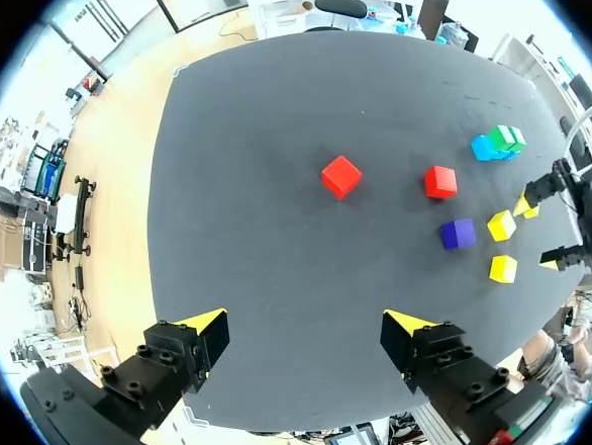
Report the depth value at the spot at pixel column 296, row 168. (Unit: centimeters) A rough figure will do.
25

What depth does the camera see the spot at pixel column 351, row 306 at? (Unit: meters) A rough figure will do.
0.21

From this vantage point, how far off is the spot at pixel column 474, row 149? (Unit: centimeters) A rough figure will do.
23

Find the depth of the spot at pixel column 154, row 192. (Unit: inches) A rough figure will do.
11

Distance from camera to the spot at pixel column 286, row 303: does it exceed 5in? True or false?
true

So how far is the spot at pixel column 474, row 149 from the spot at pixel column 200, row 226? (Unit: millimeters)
408

